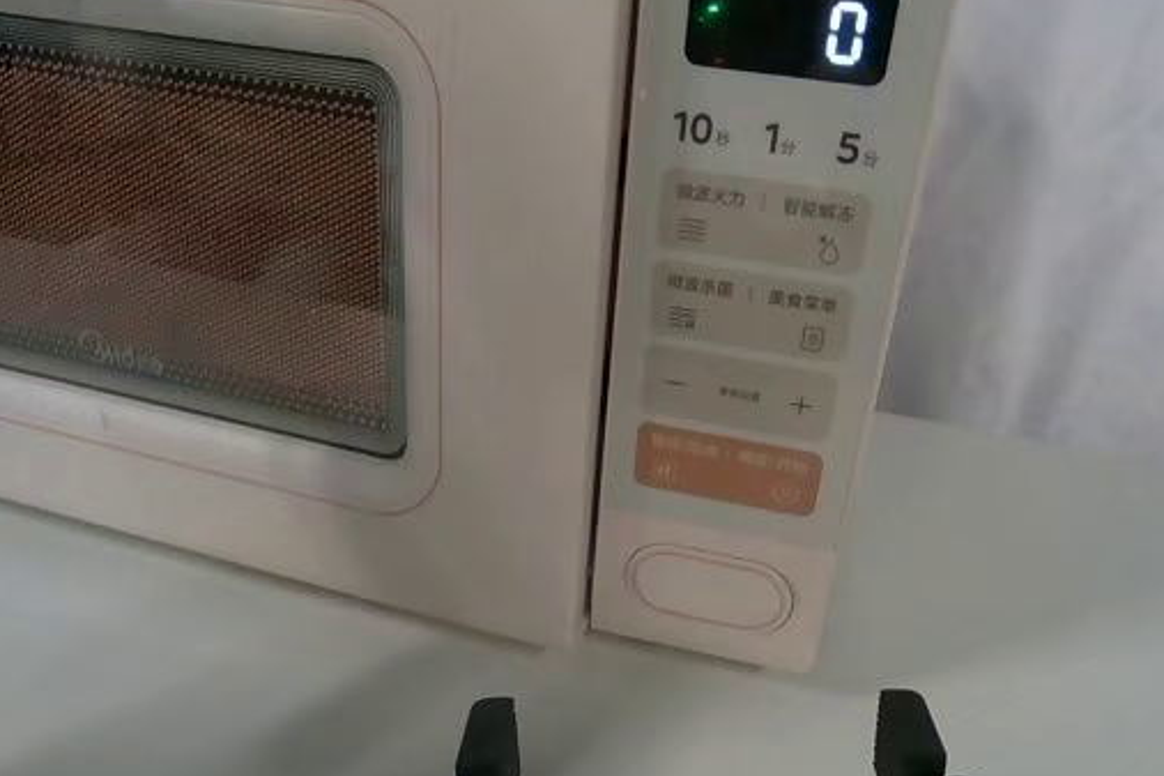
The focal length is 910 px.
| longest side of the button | 0.058 m. |
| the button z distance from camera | 0.309 m. |
